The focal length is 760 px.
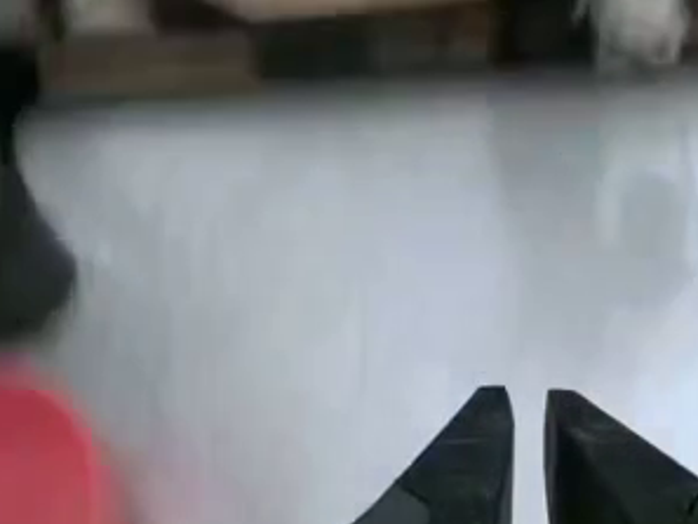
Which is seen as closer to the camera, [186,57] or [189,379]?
[189,379]

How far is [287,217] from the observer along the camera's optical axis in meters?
0.490

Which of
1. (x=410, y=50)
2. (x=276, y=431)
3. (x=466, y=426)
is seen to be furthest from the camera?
(x=410, y=50)

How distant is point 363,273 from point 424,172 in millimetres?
80

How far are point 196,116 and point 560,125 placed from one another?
0.254m

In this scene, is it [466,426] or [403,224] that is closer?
[466,426]

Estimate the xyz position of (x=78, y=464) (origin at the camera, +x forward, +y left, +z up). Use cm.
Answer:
(37.7, 12.7, -9.7)

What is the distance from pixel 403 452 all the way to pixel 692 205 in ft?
0.724

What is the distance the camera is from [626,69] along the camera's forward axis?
487mm

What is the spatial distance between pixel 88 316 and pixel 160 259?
0.055 m

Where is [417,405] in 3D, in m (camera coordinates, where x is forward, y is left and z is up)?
(0.404, -0.038, -0.077)

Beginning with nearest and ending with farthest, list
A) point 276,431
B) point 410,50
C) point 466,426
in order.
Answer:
point 466,426, point 276,431, point 410,50

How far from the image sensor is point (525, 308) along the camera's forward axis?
1.371ft

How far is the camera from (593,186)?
1.471 ft

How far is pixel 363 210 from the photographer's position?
480 mm

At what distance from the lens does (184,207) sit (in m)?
0.515

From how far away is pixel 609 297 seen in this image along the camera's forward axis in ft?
1.341

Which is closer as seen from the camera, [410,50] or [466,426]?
[466,426]

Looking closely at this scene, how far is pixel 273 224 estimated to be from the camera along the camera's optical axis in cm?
49.1

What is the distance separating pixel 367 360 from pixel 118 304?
0.541 feet

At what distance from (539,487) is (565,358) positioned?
0.072 metres

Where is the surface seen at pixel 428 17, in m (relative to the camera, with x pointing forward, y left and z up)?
(0.505, -0.054, 0.161)

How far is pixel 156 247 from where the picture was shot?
50.3cm
